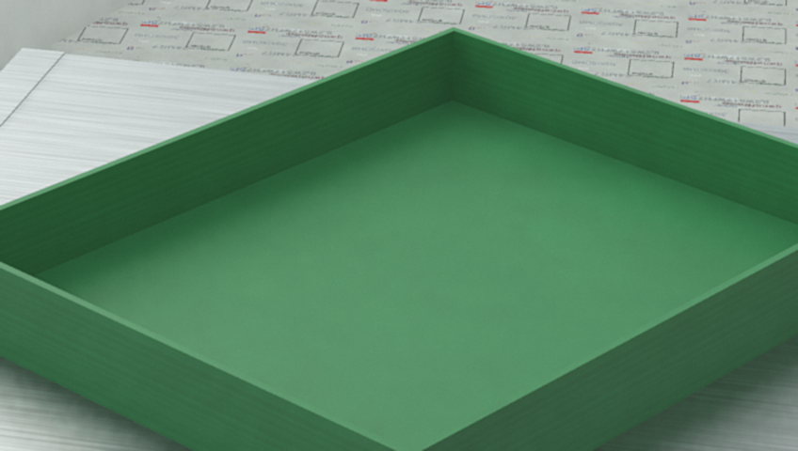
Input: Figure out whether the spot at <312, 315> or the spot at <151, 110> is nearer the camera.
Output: spot at <312, 315>
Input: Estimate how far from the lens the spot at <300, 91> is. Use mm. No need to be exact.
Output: 918
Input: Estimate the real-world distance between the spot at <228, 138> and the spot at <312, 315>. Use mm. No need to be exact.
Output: 88
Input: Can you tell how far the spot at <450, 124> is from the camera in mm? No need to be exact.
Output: 959
